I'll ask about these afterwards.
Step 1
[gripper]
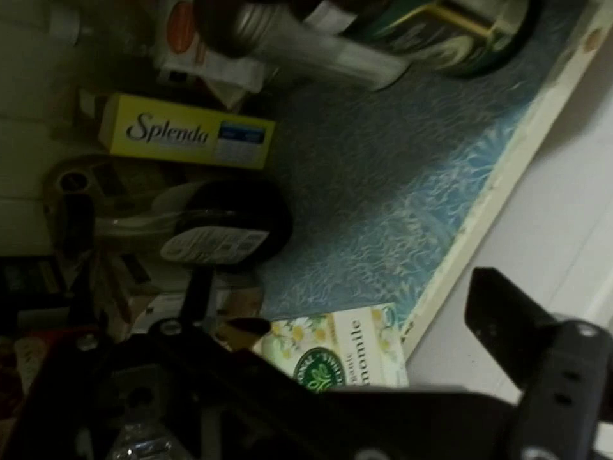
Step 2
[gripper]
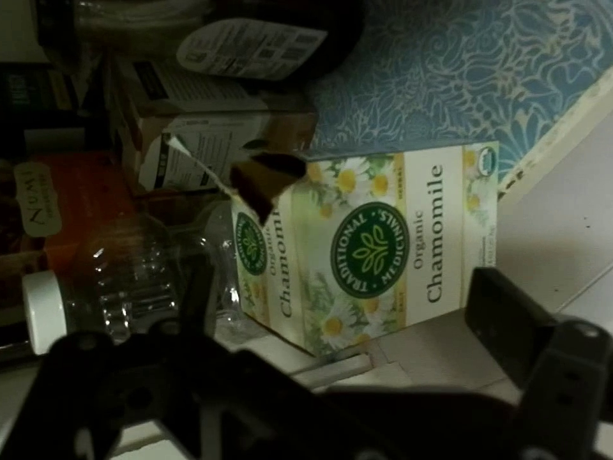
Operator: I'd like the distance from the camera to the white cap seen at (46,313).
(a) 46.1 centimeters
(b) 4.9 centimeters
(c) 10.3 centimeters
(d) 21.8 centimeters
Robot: (d) 21.8 centimeters
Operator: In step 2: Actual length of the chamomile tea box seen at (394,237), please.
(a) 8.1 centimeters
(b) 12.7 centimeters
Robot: (b) 12.7 centimeters
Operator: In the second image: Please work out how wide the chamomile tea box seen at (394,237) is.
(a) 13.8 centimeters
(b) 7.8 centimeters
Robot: (b) 7.8 centimeters
